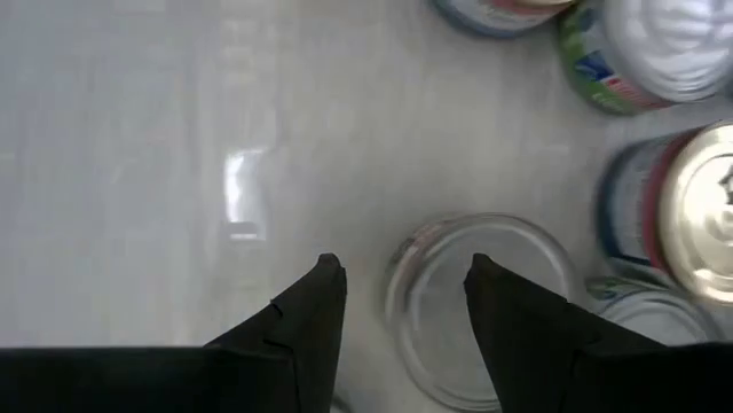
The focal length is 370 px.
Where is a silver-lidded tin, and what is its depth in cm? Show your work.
Position in the image: (665, 200)
Endpoints: (665, 138), (665, 283)
Size in pixels = 283 - 138 = 145 px
True size ~ 6.7 cm
Depth = focal length * true size / size in pixels = 370 * 6.7 / 145 = 17.1 cm
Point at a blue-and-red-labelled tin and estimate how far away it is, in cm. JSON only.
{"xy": [497, 17], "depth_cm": 16.6}
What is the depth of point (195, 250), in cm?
16.7
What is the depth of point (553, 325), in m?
0.064
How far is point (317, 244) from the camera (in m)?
0.176
